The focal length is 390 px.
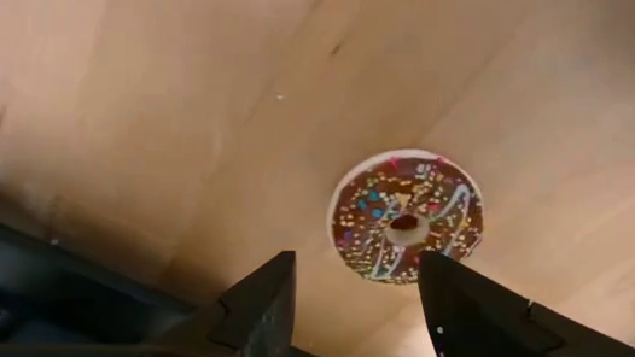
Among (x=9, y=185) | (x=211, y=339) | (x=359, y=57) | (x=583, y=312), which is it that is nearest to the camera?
(x=211, y=339)

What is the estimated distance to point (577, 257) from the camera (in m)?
0.150

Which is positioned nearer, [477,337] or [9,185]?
[477,337]

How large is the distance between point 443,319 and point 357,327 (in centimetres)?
10.0

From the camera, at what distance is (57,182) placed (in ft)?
0.435

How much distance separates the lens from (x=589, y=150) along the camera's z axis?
124mm

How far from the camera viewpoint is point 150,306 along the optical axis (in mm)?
140

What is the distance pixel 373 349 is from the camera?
0.610 ft

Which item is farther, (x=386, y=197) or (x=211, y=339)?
(x=386, y=197)

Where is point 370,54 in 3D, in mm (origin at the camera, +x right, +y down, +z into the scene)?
(14, -34, 108)

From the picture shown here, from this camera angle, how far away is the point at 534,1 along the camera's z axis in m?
0.101

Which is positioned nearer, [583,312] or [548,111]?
[548,111]

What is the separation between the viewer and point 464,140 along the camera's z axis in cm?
12.3

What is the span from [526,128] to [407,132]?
1.42 inches

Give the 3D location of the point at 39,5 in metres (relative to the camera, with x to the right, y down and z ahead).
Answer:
(-0.072, -0.045, 0.102)

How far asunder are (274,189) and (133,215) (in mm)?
54

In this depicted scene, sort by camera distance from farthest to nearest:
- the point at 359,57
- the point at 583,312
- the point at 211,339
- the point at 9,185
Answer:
the point at 583,312 > the point at 9,185 > the point at 359,57 > the point at 211,339

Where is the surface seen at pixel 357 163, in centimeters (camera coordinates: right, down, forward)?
(1.3, -0.5, 12.7)

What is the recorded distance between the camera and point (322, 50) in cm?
10.8

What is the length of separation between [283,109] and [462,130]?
0.181 ft

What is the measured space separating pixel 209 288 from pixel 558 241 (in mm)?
139

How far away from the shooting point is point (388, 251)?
132 millimetres

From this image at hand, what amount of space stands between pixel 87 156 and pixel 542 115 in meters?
0.143
